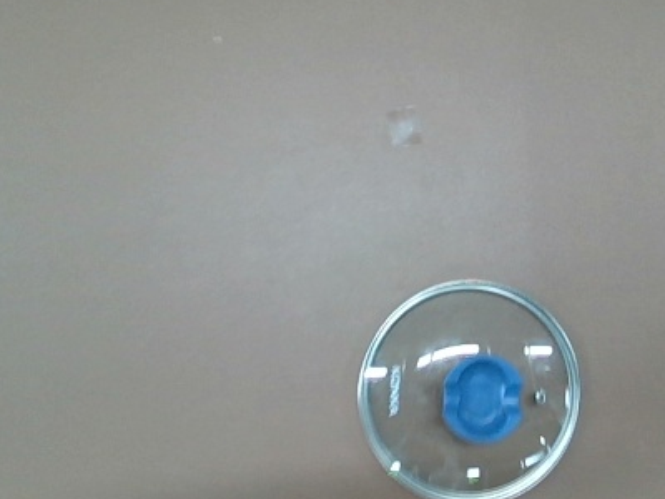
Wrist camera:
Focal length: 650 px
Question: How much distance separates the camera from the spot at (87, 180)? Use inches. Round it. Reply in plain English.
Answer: In this image, the depth of the spot at (87, 180) is roughly 20 inches.

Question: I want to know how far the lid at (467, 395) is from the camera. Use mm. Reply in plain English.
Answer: The distance between the lens and the lid at (467, 395) is 446 millimeters.

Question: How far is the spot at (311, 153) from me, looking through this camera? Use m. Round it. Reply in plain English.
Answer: In this image, the depth of the spot at (311, 153) is roughly 0.51 meters.

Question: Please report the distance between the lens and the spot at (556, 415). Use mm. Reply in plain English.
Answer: The spot at (556, 415) has a depth from the camera of 481 millimeters.

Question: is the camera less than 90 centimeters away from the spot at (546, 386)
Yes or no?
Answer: yes

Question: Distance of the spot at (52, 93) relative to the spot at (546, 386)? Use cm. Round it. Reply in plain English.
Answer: The distance of the spot at (546, 386) from the spot at (52, 93) is about 44 centimeters.

